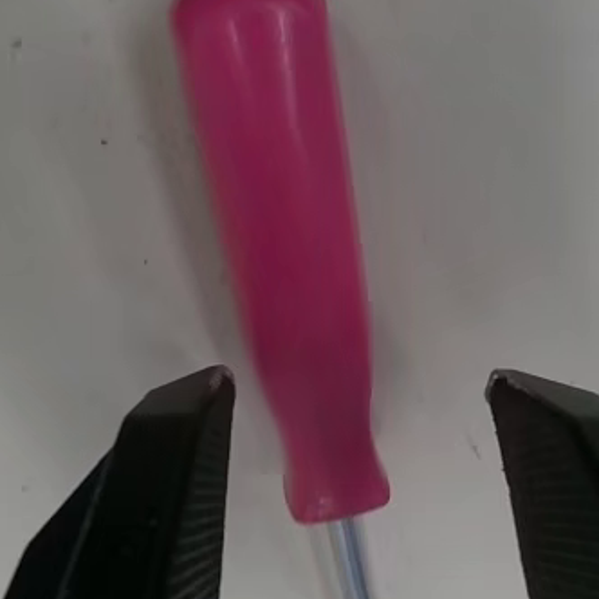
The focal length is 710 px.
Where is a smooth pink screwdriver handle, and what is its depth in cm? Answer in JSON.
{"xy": [251, 33], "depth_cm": 8.4}
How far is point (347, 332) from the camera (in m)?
0.10
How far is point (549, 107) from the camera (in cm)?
10.5
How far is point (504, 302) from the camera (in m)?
0.12
